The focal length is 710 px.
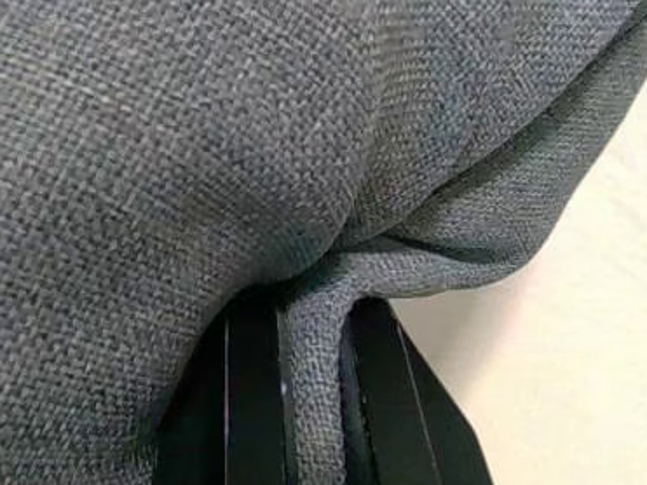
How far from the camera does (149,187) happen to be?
0.196 feet

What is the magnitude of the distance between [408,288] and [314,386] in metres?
0.027

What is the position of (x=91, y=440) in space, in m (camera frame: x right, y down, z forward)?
(-0.022, 0.019, 0.066)

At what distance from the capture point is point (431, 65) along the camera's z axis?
7.8 centimetres

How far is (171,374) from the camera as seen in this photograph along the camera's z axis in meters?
0.073

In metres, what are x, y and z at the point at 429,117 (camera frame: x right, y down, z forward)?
(0.012, -0.014, 0.083)

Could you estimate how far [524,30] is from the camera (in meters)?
0.086

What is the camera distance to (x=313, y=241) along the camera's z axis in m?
0.077

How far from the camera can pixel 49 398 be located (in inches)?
2.41

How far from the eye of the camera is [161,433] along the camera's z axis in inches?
2.82

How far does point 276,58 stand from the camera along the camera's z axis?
0.063 metres

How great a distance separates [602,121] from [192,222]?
7.6cm

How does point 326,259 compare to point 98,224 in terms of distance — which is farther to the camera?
point 326,259

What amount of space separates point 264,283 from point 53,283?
3.0 cm

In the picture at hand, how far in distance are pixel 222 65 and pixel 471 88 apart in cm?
3.4

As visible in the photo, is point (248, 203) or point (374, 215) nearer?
point (248, 203)

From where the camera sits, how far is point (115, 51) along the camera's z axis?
57 mm

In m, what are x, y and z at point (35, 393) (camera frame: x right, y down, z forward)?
(-0.025, 0.013, 0.060)

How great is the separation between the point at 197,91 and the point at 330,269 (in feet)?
0.123

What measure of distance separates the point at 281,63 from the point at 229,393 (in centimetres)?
3.3

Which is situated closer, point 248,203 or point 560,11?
point 248,203
